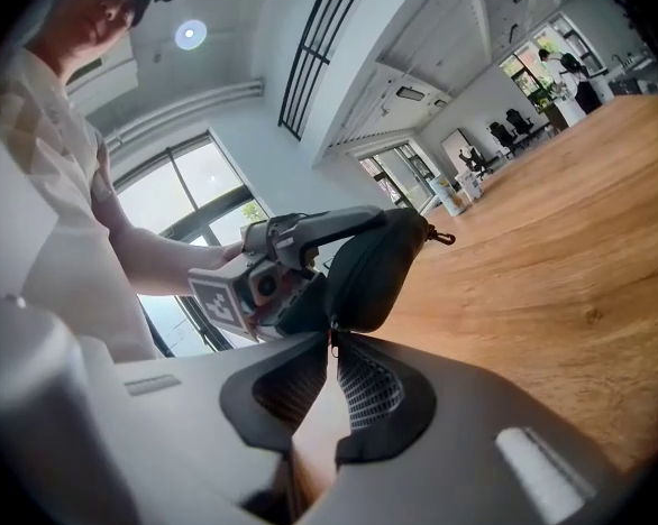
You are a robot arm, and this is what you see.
The estimated depth of the spot at (478,149) from the camera is 3.25 m.
The estimated depth of the spot at (192,189) from the camera is 2.35 m.
The estimated depth of the spot at (440,182) from the camera is 0.45 m.
The estimated depth of the spot at (466,150) from the camera is 3.11 m.
